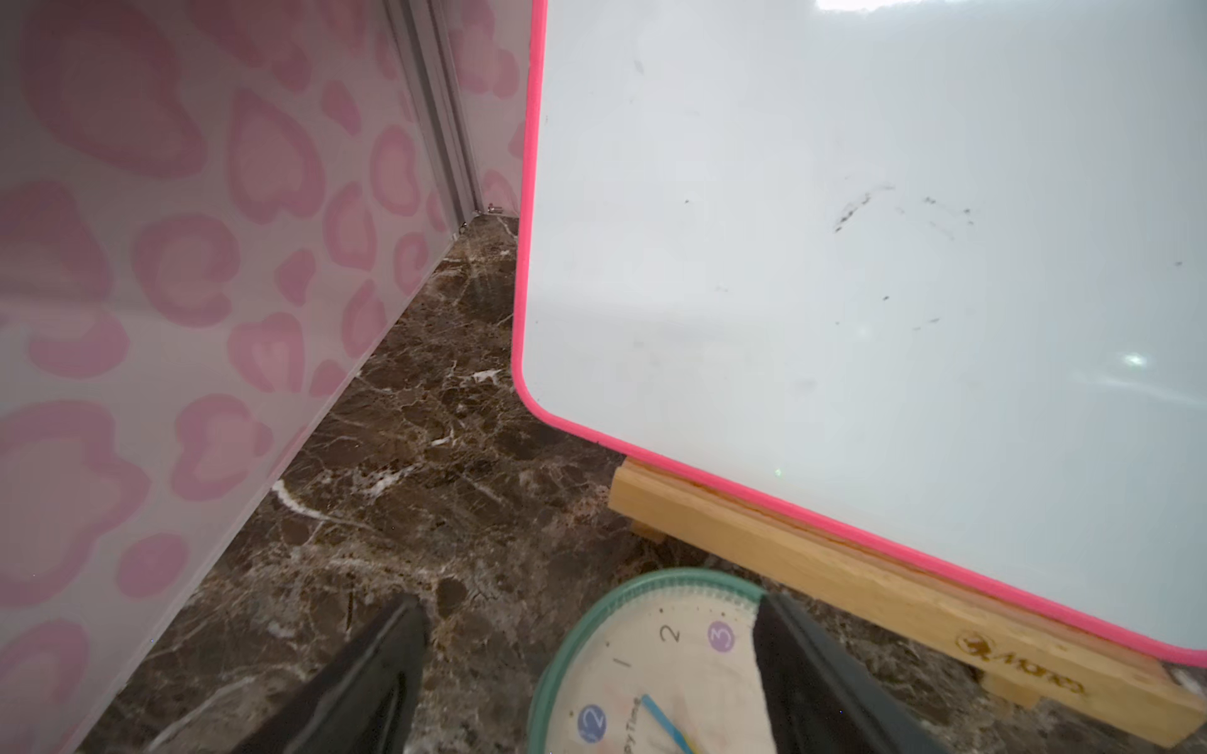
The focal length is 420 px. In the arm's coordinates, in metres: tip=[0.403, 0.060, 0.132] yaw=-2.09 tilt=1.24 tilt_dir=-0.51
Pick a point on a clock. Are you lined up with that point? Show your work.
Clock: at (652, 691)
Going straight down, the gripper lands at: (600, 692)
Error right in the image ~ 0.019 m
Error up in the image ~ 0.001 m
Image right, in the arm's axes = (cos(yaw), sin(yaw)) = (cos(-2.09), sin(-2.09)) = (-0.496, -0.868)
Image up, in the arm's axes = (-sin(yaw), cos(yaw)) = (0.868, -0.496)
Move = error right * image right + error up * image up = 0.019 * (-0.496, -0.868) + 0.001 * (0.868, -0.496) = (-0.009, -0.017) m
Target = tip + move = (0.403, 0.060) + (-0.009, -0.017) = (0.394, 0.043) m
Distance to move = sqrt((-0.009)**2 + (-0.017)**2) = 0.019 m
Lined up (within 0.02 m)? 0.019 < 0.02, so yes
